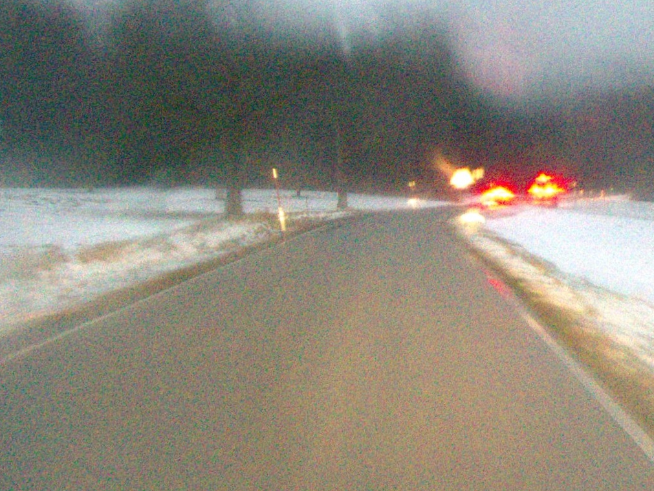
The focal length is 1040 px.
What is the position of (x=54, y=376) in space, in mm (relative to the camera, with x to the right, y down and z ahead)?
(-2202, 1011, 8806)

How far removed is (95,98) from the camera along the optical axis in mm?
44889

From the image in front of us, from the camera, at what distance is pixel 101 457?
627 centimetres

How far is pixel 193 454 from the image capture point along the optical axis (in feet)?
20.8

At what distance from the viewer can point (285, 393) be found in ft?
26.2

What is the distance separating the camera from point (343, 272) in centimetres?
1813

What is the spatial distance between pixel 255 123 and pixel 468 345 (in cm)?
3556

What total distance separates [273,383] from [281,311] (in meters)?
4.61

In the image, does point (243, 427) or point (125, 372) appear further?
point (125, 372)

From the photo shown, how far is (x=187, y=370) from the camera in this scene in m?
8.99

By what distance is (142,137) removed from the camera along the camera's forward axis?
139 feet

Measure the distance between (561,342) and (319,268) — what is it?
9.78 meters

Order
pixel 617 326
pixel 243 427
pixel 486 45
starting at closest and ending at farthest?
pixel 243 427
pixel 617 326
pixel 486 45

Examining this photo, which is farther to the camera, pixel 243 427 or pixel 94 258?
pixel 94 258

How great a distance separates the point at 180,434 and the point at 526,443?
216 centimetres

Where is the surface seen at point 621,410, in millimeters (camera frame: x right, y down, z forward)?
(2078, 1112, 7295)

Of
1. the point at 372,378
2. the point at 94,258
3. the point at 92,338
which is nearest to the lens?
the point at 372,378

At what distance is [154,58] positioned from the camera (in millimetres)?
42756

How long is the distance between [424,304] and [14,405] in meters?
6.77

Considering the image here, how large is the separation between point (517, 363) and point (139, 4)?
3893 cm

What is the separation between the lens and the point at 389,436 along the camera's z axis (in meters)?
6.64

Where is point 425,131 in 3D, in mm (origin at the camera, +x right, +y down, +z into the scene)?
(5375, -5898, 56363)

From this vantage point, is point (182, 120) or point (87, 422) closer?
point (87, 422)
